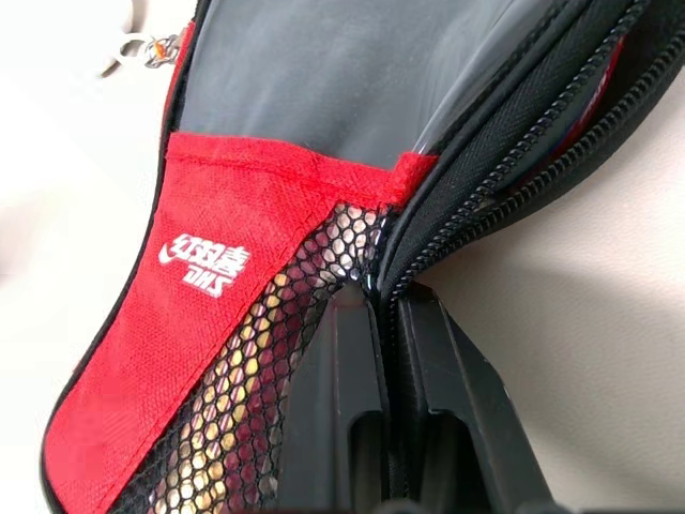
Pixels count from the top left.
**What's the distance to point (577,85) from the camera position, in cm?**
7.5 cm from the camera.

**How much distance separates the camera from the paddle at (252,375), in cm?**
The camera is 9.5 cm from the paddle at (252,375).

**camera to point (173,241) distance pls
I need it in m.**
Approximately 0.133 m.

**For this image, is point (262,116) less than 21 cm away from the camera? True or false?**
true

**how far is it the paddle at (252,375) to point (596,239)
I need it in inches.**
Approximately 3.3 in.

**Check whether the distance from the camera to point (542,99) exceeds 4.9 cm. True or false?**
true

